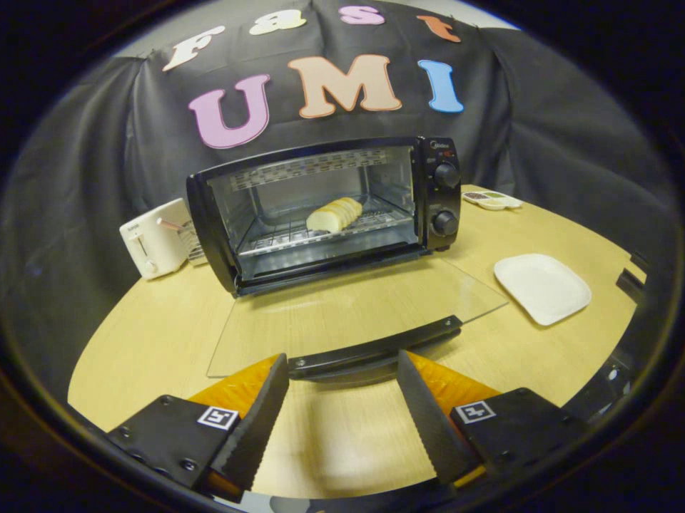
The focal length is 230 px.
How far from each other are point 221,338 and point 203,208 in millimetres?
189

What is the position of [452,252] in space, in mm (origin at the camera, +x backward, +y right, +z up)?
(-369, 188, 9)

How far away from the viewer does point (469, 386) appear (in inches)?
3.34

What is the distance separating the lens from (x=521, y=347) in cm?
17.0

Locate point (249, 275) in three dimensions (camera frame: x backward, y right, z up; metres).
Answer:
(-0.318, -0.134, -0.030)

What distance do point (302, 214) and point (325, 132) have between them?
401 millimetres

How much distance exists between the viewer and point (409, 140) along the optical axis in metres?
0.255

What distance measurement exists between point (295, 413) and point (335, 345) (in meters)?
0.095

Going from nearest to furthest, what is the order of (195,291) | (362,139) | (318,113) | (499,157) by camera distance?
1. (362,139)
2. (195,291)
3. (318,113)
4. (499,157)

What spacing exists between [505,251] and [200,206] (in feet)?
1.545

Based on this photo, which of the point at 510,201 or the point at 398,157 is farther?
the point at 510,201

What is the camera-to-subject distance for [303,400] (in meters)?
0.170

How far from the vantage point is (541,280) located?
24.1cm

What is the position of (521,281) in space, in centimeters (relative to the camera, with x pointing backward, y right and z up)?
(-25.1, 24.6, -3.7)

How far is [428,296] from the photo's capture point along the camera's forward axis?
28.1 cm

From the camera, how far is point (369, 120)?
645mm

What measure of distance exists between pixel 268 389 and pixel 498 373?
19.7 centimetres

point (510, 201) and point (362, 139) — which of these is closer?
point (362, 139)

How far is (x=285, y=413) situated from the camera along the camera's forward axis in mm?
157

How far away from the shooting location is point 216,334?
0.265m

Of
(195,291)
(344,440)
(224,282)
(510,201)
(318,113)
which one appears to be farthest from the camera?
(318,113)

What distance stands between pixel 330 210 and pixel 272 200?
0.209m

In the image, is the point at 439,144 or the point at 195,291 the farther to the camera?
the point at 195,291
